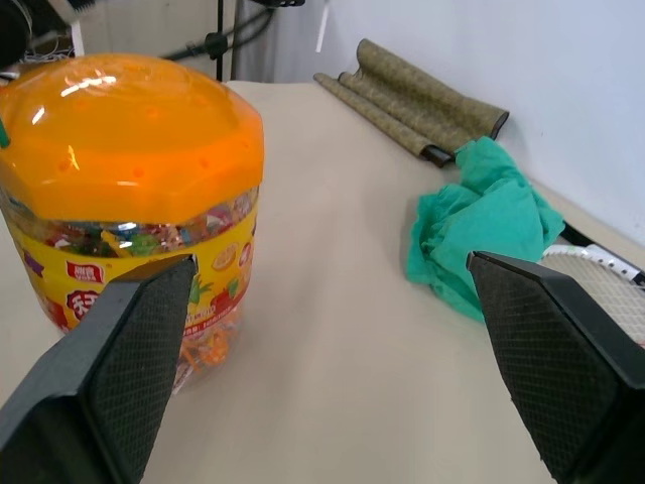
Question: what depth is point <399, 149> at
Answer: 670 millimetres

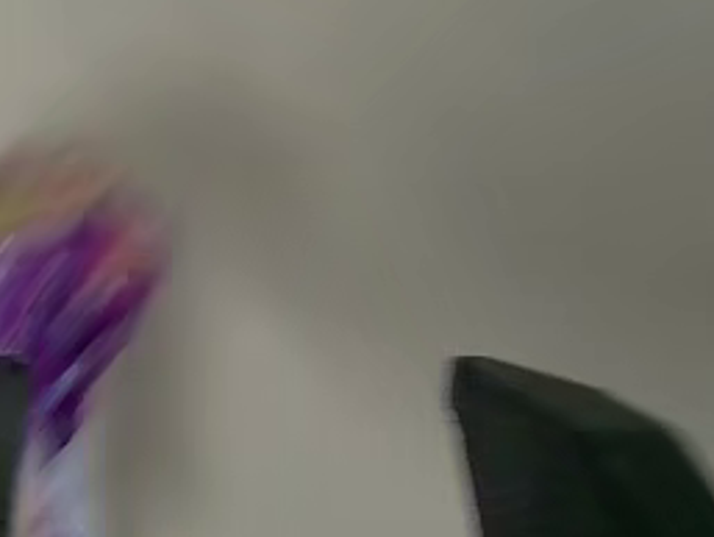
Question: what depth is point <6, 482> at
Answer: 83 millimetres

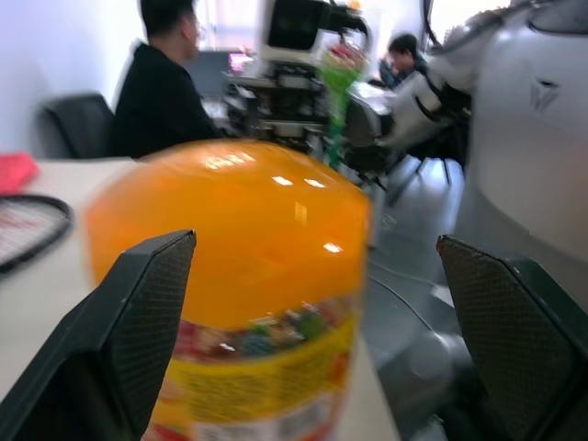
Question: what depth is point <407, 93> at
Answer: 440 millimetres

